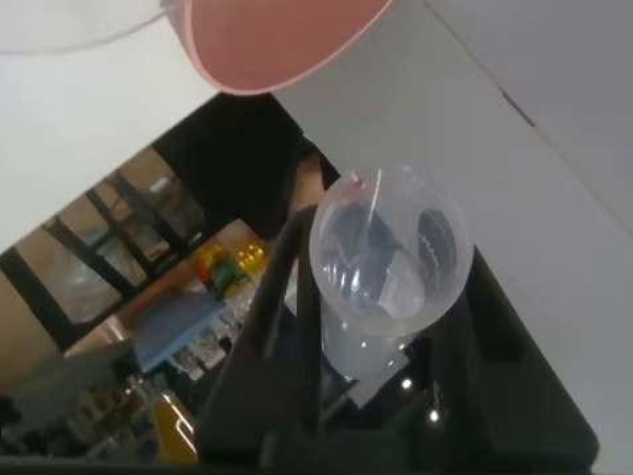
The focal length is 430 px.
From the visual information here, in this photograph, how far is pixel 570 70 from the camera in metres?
0.306

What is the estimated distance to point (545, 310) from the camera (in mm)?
458

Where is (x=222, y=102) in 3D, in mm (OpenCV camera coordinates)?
(-178, -257, 826)

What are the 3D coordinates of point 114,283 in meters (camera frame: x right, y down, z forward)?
(-0.366, 0.083, 0.790)

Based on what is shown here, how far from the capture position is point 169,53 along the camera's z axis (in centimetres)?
27.6

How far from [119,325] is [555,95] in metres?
0.778

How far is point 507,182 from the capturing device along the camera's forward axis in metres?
0.431

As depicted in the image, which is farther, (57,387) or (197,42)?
(57,387)

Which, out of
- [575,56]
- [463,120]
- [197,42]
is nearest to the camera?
[197,42]

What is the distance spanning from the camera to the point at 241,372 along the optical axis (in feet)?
0.250

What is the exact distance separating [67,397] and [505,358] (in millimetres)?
2175

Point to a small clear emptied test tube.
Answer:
(383,283)

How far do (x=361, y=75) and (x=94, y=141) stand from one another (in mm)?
315

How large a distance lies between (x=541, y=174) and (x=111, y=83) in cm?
35.7

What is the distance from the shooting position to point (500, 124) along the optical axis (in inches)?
15.48

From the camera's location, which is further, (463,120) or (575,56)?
(463,120)

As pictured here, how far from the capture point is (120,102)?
0.284 meters

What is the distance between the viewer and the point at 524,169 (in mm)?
402
